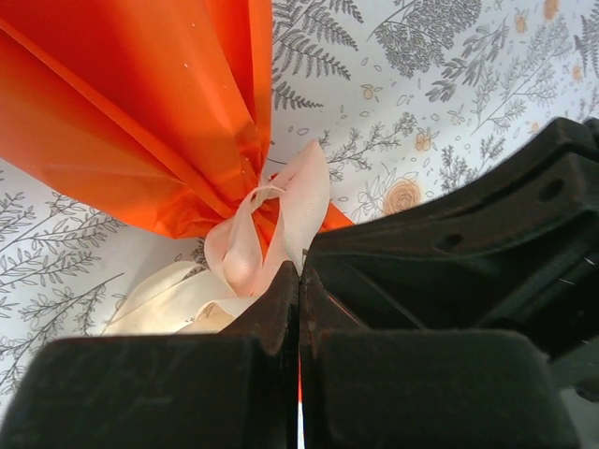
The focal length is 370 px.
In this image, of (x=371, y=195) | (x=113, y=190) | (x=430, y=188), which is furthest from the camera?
(x=430, y=188)

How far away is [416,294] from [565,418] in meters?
0.11

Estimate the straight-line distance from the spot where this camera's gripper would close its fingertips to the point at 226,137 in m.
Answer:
0.06

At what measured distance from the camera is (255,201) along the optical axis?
0.18m

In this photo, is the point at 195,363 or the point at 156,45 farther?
the point at 156,45

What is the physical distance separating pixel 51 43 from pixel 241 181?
8.7cm

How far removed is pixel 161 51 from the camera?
125 millimetres

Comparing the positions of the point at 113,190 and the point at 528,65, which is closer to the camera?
the point at 113,190

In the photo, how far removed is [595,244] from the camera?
0.297ft

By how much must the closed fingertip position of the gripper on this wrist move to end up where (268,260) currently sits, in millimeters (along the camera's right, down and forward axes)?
(-14, -3, 19)

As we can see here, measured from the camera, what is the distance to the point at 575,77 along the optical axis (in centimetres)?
37.1

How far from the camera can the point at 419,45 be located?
0.27m

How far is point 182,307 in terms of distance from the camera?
211 mm

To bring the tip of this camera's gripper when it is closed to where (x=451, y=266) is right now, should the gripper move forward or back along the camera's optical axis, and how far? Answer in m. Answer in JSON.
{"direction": "back", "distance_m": 0.029}

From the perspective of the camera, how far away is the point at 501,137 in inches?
13.36

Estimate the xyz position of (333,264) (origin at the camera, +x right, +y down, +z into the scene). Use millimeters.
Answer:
(15, 16, 149)

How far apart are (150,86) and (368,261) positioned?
104mm

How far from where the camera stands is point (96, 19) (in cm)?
11.6

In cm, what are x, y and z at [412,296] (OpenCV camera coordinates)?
(4.4, 2.7, 14.0)

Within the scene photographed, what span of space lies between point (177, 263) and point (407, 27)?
0.756 ft

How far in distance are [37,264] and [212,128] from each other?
12.5 centimetres

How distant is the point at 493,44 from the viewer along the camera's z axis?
30.8 centimetres

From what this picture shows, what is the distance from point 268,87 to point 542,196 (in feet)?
0.41

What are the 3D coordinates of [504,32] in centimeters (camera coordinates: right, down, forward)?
(17.8, -16.5, 31.0)

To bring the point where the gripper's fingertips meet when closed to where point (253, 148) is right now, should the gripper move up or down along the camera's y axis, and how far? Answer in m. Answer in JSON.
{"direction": "up", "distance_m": 0.055}

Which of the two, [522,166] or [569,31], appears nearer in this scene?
[522,166]

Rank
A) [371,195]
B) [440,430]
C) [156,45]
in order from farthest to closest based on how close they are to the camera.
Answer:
[371,195]
[156,45]
[440,430]
